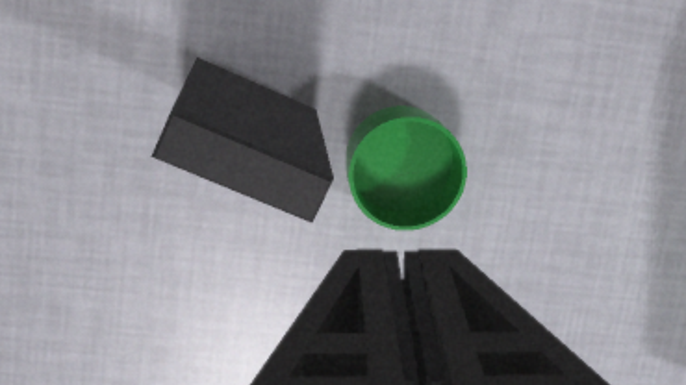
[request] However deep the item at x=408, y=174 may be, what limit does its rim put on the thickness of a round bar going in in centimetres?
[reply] 3.1
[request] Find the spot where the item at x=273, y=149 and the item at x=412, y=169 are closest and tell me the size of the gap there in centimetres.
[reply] 1.2
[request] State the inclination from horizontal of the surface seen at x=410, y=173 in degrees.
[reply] 0
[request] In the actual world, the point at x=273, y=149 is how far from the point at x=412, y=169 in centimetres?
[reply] 7.5
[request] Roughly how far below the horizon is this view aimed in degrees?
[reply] 70
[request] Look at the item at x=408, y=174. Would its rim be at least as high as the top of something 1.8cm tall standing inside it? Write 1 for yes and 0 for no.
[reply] 0
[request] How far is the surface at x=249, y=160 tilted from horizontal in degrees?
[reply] 1
